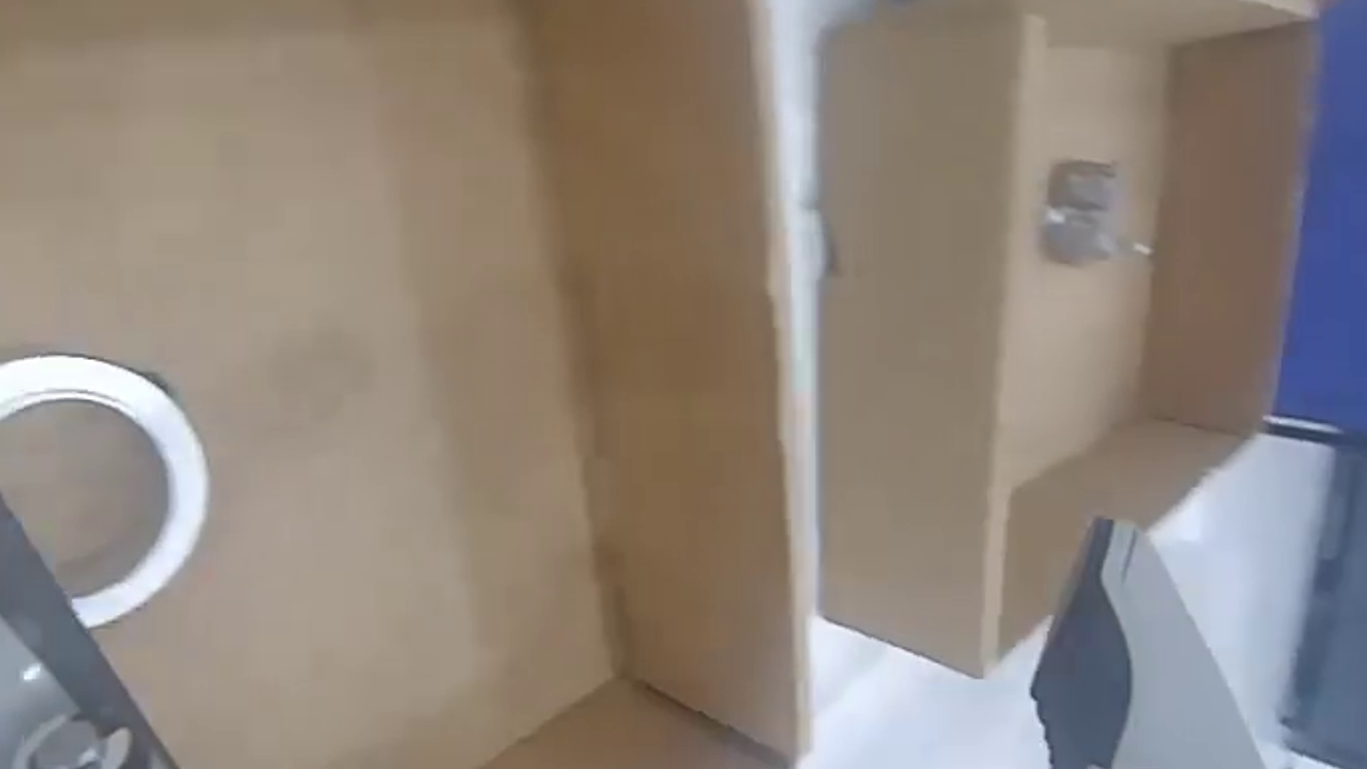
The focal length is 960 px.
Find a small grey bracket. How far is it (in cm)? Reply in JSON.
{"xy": [1086, 198], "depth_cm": 41.6}
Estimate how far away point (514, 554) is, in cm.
25.1
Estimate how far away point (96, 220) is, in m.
0.17
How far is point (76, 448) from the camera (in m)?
0.17
